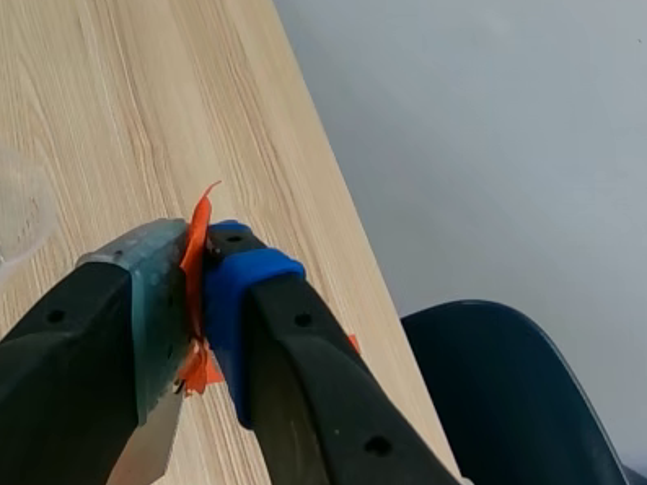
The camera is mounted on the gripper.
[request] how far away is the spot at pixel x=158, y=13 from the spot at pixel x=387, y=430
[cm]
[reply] 65.8
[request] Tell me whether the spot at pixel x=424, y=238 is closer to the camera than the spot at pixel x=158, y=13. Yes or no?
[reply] No
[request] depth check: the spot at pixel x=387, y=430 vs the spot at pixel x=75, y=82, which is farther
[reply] spot at pixel x=75, y=82
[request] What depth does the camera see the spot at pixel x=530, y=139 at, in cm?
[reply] 106.4
